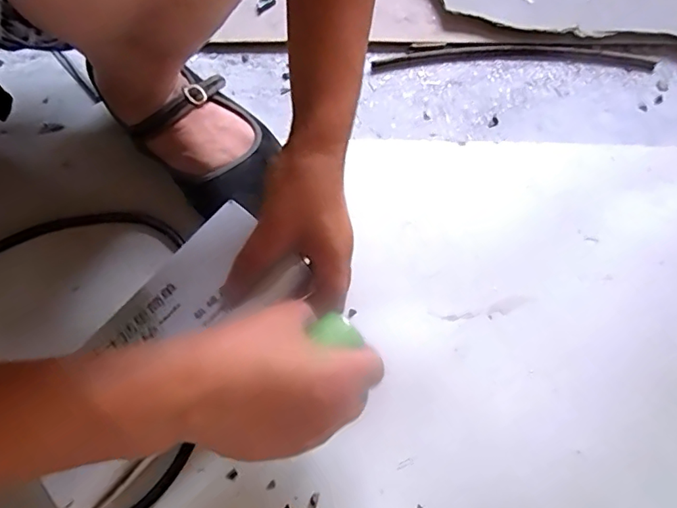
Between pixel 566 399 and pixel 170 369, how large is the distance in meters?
0.307

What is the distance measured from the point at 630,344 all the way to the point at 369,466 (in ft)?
0.782

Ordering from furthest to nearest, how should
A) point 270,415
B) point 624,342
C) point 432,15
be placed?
point 432,15, point 624,342, point 270,415

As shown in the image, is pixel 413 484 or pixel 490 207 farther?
pixel 490 207

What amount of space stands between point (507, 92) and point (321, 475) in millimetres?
421

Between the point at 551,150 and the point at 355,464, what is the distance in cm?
35.0

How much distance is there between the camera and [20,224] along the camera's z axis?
0.485 m

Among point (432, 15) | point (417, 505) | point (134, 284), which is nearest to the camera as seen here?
point (417, 505)

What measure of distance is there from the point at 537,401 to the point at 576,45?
394 mm

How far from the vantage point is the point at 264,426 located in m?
0.253

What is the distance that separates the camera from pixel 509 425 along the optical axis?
0.386 m

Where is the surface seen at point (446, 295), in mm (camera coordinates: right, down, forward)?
(96, 37, 437)

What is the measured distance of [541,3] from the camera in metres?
0.566

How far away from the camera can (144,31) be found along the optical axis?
0.930 ft

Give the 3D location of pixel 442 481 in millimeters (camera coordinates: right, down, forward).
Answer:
(79, 171, 370)

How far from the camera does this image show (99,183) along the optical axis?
0.504m

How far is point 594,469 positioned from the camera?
0.369 meters

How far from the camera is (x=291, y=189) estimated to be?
33.3 cm

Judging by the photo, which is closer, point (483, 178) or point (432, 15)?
point (483, 178)

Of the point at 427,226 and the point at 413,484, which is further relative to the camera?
the point at 427,226

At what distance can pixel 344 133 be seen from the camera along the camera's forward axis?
339mm

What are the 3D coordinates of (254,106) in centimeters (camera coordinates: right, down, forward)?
(-8.6, -15.4, 53.9)

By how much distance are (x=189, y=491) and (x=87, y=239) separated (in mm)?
237
